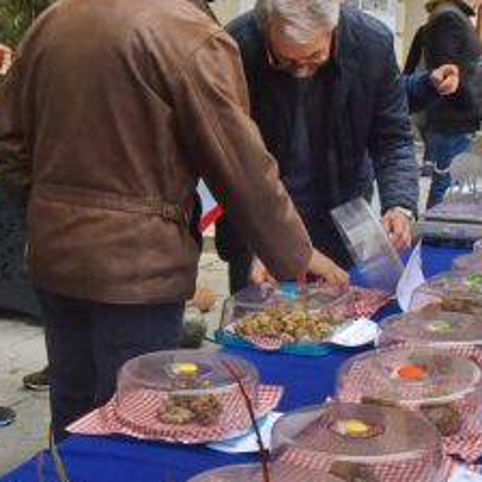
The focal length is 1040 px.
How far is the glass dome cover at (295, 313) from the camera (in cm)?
249.8
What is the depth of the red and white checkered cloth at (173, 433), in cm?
184.2
